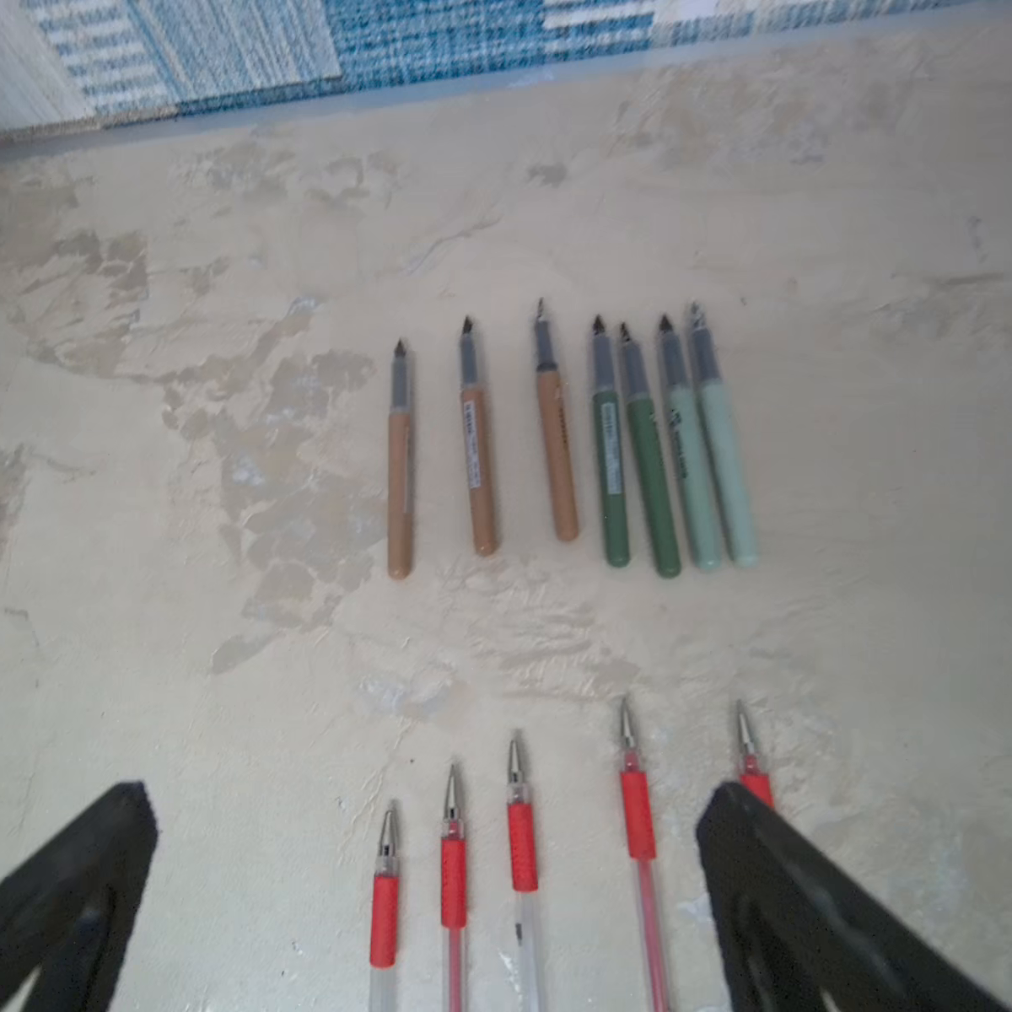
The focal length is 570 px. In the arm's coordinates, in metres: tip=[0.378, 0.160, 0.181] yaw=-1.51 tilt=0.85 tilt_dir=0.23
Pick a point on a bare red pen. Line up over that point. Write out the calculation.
Bare red pen: pixel (749, 750)
Where the gripper would land: (494, 767)
Offset right in the image ≈ 0.103 m
Offset up in the image ≈ 0.006 m
Image right, in the arm's axes = (cos(yaw), sin(yaw)) = (cos(-1.51), sin(-1.51)) = (0.061, -0.998)
Image up, in the arm's axes = (-sin(yaw), cos(yaw)) = (0.998, 0.061)
Move = offset right × image right + offset up × image up = 0.103 × (0.061, -0.998) + 0.006 × (0.998, 0.061) = (0.012, -0.102) m
Target = tip + move = (0.378, 0.160) + (0.012, -0.102) = (0.390, 0.058) m
Length of the move = √(0.012² + (-0.102)²) = 0.103 m
Lined up to begin with (within 0.02 m)? 0.103 ≥ 0.02, so no
